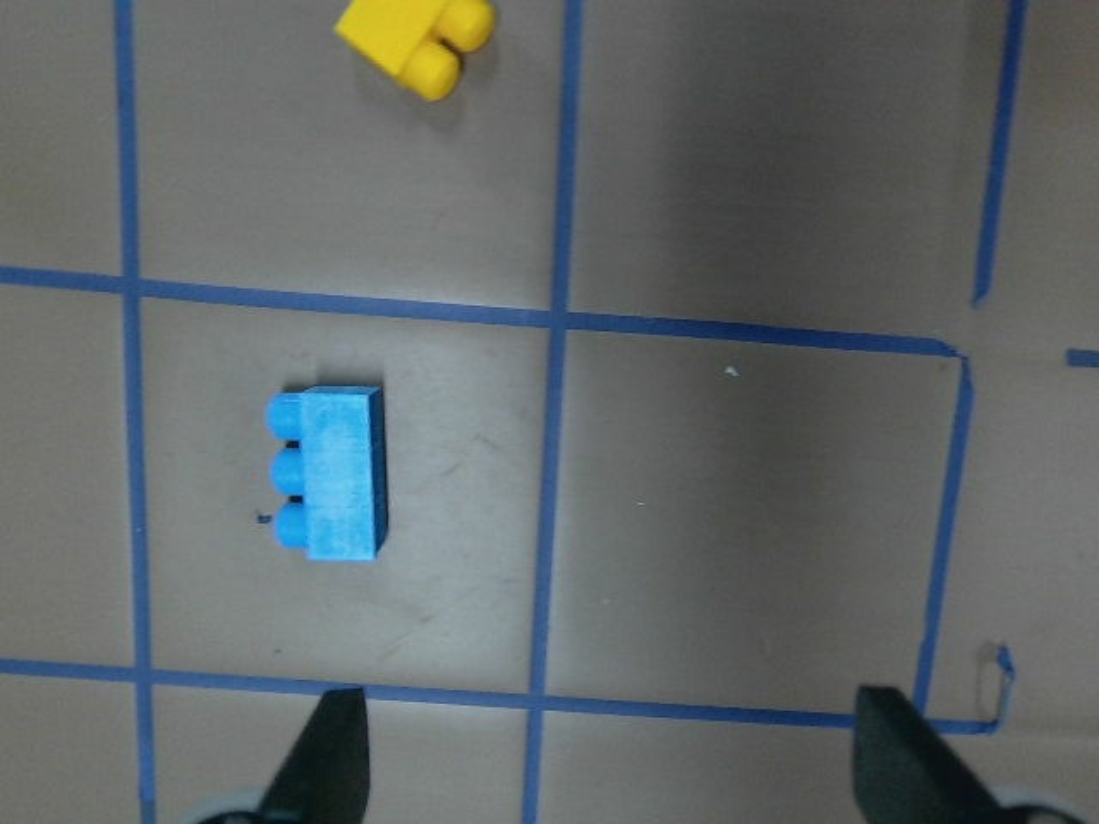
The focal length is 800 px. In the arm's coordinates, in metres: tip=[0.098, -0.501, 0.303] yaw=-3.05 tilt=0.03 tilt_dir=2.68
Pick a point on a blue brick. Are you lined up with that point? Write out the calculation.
Blue brick: pixel (335, 472)
Going straight down, the gripper lands at: (565, 445)
Offset right in the picture ≈ -0.126 m
Offset up in the picture ≈ -0.006 m
Picture right, in the arm's axes = (cos(yaw), sin(yaw)) = (cos(-3.05), sin(-3.05)) = (-0.996, -0.091)
Picture up, in the arm's axes = (-sin(yaw), cos(yaw)) = (0.091, -0.996)
Move = offset right · picture right + offset up · picture up = -0.126 · (-0.996, -0.091) + (-0.006) · (0.091, -0.996) = (0.125, 0.017) m
New position = tip + move = (0.098, -0.501) + (0.125, 0.017) = (0.223, -0.484) m
Distance to move = √(0.125² + 0.017²) = 0.126 m
Lined up (within 0.02 m)? 0.126 ≥ 0.02, so no
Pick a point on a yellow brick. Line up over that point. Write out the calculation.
Yellow brick: pixel (421, 35)
Going straight down, the gripper lands at: (565, 445)
Offset right in the picture ≈ -0.070 m
Offset up in the picture ≈ 0.216 m
Picture right, in the arm's axes = (cos(yaw), sin(yaw)) = (cos(-3.05), sin(-3.05)) = (-0.996, -0.091)
Picture up, in the arm's axes = (-sin(yaw), cos(yaw)) = (0.091, -0.996)
Move = offset right · picture right + offset up · picture up = -0.070 · (-0.996, -0.091) + 0.216 · (0.091, -0.996) = (0.089, -0.209) m
New position = tip + move = (0.098, -0.501) + (0.089, -0.209) = (0.187, -0.710) m
Distance to move = √(0.089² + (-0.209)²) = 0.227 m
Already lined up (within 0.02 m)? 0.227 ≥ 0.02, so no
